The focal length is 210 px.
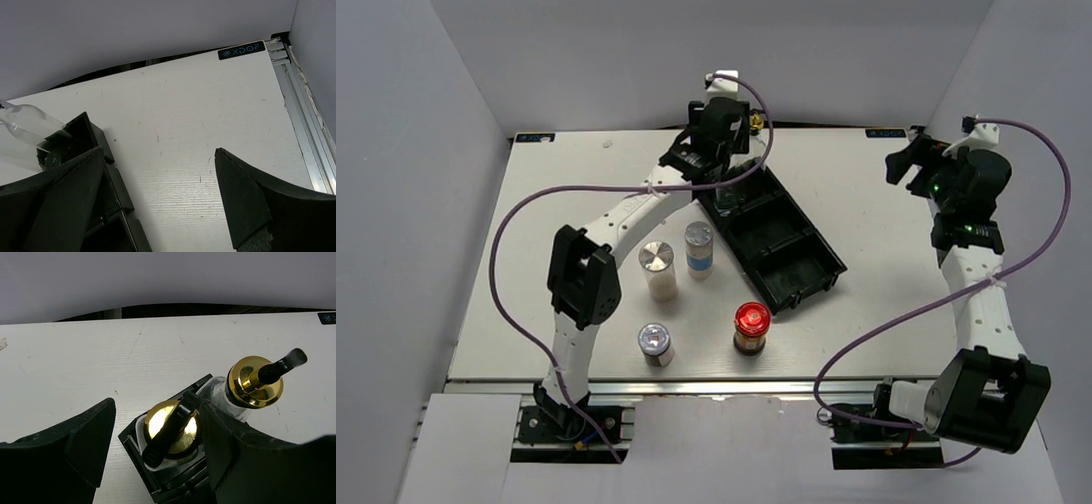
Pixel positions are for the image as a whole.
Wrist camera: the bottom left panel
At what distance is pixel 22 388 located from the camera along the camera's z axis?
396mm

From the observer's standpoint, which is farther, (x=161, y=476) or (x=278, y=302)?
(x=278, y=302)

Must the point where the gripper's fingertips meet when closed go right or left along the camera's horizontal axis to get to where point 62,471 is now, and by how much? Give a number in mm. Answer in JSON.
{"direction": "left", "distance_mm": 31}

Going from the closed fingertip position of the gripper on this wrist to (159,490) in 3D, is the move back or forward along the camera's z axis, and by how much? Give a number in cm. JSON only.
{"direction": "forward", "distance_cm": 15.5}

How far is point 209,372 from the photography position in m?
0.42

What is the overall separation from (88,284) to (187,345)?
235 millimetres

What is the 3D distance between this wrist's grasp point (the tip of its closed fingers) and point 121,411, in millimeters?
253

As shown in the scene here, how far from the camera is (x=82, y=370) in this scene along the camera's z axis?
413 millimetres

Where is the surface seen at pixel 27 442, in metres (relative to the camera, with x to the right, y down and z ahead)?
(-0.045, 0.021, 0.068)

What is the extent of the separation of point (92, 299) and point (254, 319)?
0.37 metres

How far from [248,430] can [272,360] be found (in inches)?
16.07

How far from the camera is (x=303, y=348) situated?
1.481 ft

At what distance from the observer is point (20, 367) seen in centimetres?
41.0

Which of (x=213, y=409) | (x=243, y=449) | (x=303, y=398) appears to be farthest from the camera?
(x=303, y=398)

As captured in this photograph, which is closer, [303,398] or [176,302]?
[303,398]

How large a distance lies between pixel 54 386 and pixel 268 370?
397mm

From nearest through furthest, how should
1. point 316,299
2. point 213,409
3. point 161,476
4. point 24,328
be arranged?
1. point 213,409
2. point 161,476
3. point 24,328
4. point 316,299

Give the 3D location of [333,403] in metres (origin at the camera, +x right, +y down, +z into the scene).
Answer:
(0.340, 0.047, 0.410)

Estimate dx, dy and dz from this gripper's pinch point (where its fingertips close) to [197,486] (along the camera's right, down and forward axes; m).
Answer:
(0.050, 0.127, 0.128)

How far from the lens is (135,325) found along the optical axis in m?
0.45

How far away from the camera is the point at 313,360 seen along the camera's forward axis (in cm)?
44.2

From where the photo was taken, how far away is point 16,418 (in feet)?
1.23

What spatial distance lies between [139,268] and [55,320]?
0.773ft

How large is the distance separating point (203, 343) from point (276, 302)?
0.22 metres

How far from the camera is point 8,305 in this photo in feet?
1.38

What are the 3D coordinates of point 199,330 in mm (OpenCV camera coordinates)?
(78, -108, 455)
